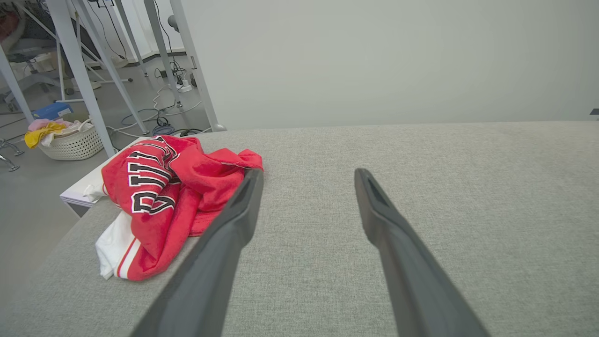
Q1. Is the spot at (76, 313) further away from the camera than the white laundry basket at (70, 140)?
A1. no

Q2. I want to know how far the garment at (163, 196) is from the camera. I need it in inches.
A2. 10.7 inches

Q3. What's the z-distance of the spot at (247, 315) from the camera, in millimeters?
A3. 198 millimeters

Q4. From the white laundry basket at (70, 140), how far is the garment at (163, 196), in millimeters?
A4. 1157 millimeters

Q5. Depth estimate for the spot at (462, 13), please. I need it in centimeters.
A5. 50.3 centimeters

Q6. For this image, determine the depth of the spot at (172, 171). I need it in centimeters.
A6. 28.9 centimeters

